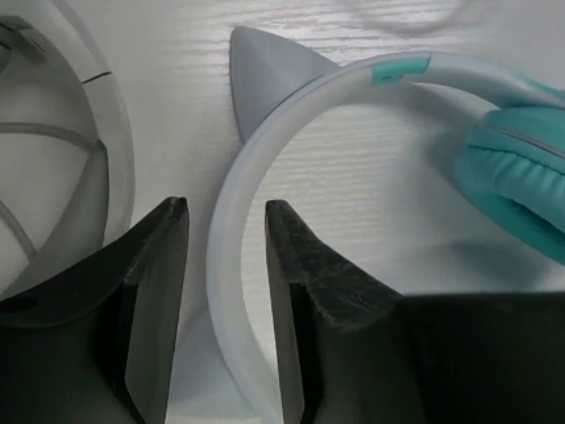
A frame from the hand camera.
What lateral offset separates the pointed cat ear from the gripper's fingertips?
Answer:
2.0 centimetres right.
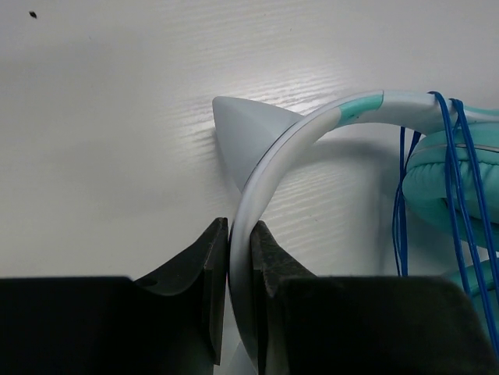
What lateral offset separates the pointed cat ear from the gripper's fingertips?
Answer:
0.4 centimetres right.
